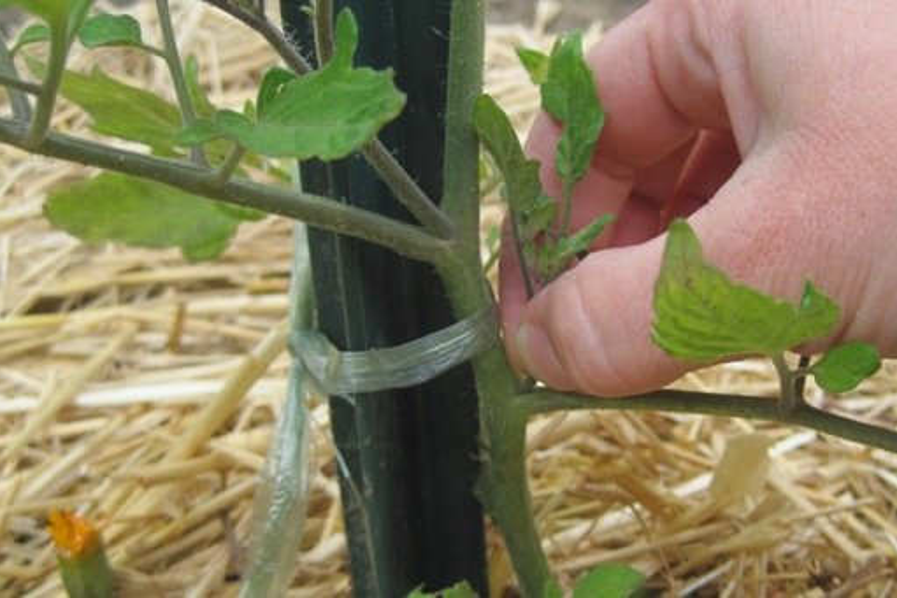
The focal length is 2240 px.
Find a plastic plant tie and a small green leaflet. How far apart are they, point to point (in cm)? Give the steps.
Plastic plant tie: pixel (392, 358), depth ~ 54.1 cm
Small green leaflet: pixel (315, 109), depth ~ 43.1 cm
Offset across the image ~ 5.1 cm
Depth offset = 54.1 - 43.1 = 11.0 cm
Straight-line distance = sqrt(offset across the image**2 + depth offset**2) = sqrt(5.1**2 + 11.0**2) = 12.1 cm
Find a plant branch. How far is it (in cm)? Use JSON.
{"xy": [778, 416], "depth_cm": 49.6}
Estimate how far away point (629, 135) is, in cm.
59.7
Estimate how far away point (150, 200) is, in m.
0.559
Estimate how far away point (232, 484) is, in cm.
71.1
